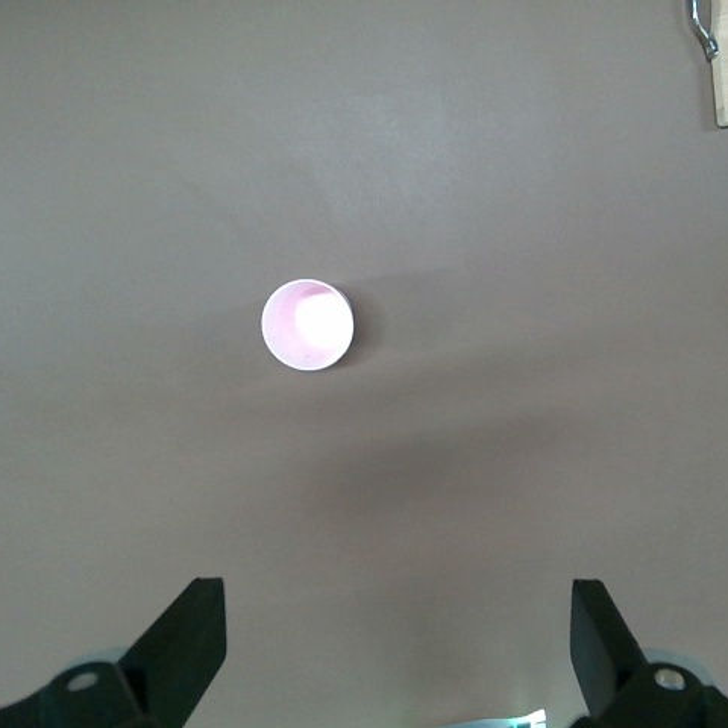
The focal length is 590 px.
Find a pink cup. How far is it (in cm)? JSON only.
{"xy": [308, 325], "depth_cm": 56.4}
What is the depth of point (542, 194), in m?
0.55
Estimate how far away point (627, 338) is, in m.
0.58
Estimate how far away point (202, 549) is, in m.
0.61
